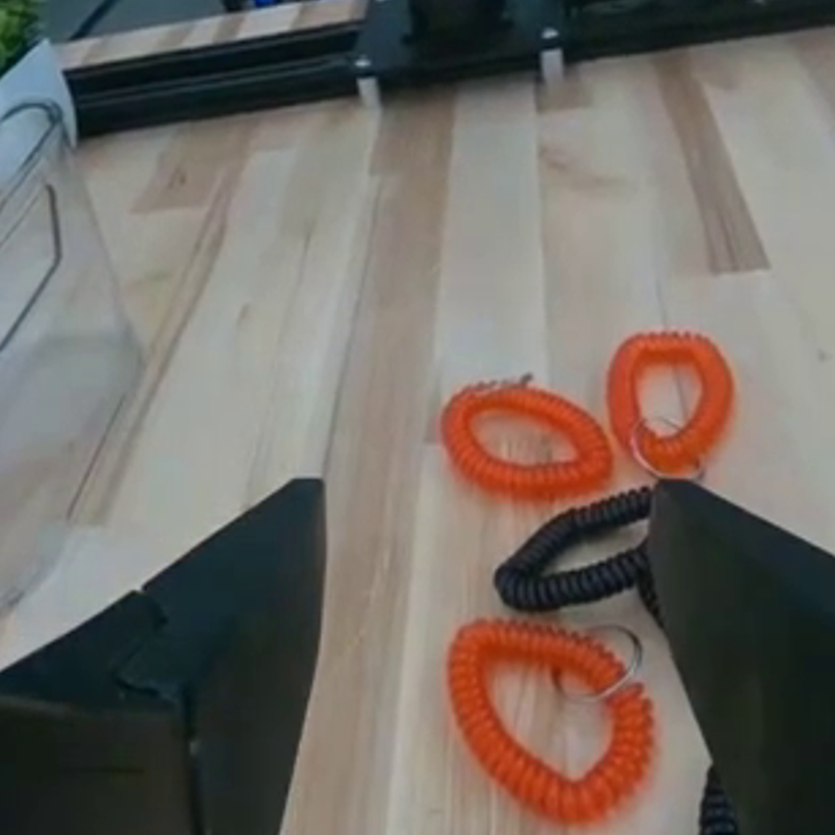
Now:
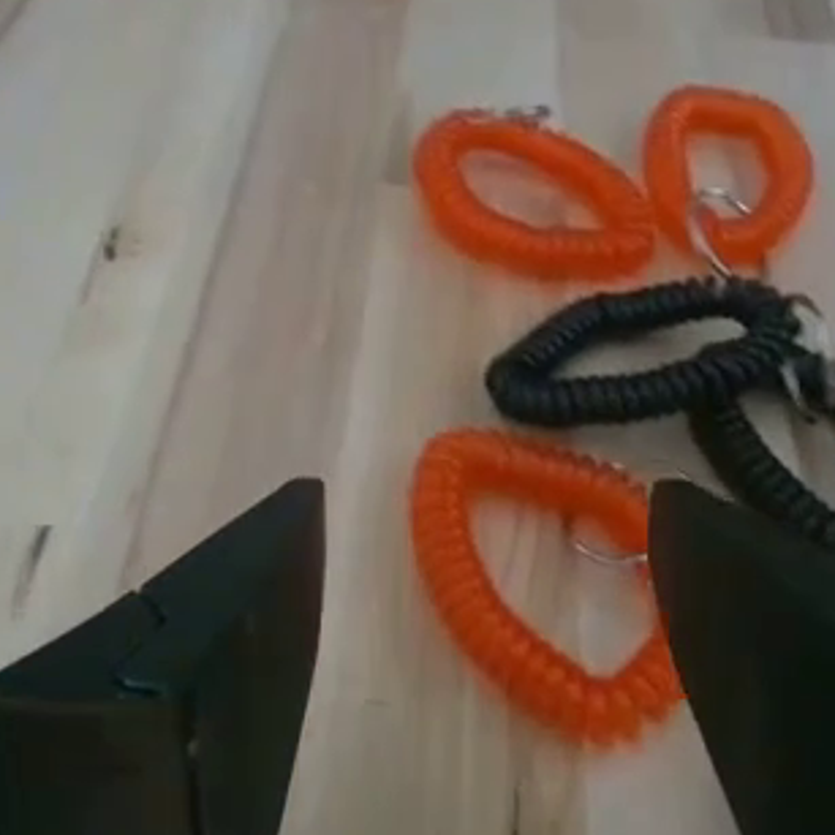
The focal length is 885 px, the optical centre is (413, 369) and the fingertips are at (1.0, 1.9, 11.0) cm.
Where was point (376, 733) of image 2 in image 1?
[434, 831]
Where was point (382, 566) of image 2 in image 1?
[432, 725]
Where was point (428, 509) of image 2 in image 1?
[457, 679]
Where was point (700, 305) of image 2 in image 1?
[646, 506]
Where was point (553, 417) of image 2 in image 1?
[541, 603]
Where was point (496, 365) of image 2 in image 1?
[499, 572]
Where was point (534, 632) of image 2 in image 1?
[529, 753]
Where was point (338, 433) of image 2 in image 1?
[400, 634]
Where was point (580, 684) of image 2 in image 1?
[559, 785]
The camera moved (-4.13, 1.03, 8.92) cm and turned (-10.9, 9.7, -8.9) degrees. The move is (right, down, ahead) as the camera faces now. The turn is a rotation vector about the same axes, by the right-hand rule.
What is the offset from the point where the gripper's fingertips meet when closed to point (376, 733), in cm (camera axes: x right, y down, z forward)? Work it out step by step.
In image 1: (434, 831)
Lens distortion: small
Without the rotation = (434, 831) rotated by (10.9, -9.7, 8.9) degrees = (232, 626)
Shift in x = 232 - 376 = -144 px
Pixels from centre = 232 - 413 = -181 px
Depth = (focal length · move right - pixels from centre · move ahead) / shift = (885 · (-4.13) - (-181) · 8.92) / (-144) = (-3655.05 - (-1614.52)) / (-144) = -2040.53 / (-144) = 14.2 cm
Right of the camera = (x - centre x) · depth / focal length = (376 - 413) · 14.2 / 885 = -0.6 cm
Down from the camera = (y - centre y) · depth / focal length = (733 - 369) · 14.2 / 885 = 5.8 cm
Offset = (right, down, depth) - fingertips = (-0.6, 5.8, 14.2) - (1.0, 1.9, 11.0) = (-1.6, 3.9, 3.2) cm
Between the fingers? no
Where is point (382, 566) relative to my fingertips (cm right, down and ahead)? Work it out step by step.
In image 1: (432, 725)
Lens distortion: small
Without the rotation = (432, 725) rotated by (10.9, -9.7, 8.9) degrees = (244, 533)
Shift in x = 244 - 382 = -138 px
Pixels from centre = 244 - 413 = -169 px
Depth = (focal length · move right - pixels from centre · move ahead) / shift = (885 · (-4.13) - (-169) · 8.92) / (-138) = (-3655.05 - (-1507.48)) / (-138) = -2147.57 / (-138) = 15.6 cm
Right of the camera = (x - centre x) · depth / focal length = (382 - 413) · 15.6 / 885 = -0.5 cm
Down from the camera = (y - centre y) · depth / focal length = (566 - 369) · 15.6 / 885 = 3.5 cm
Offset = (right, down, depth) - fingertips = (-0.5, 3.5, 15.6) - (1.0, 1.9, 11.0) = (-1.5, 1.6, 4.6) cm
Between the fingers? no
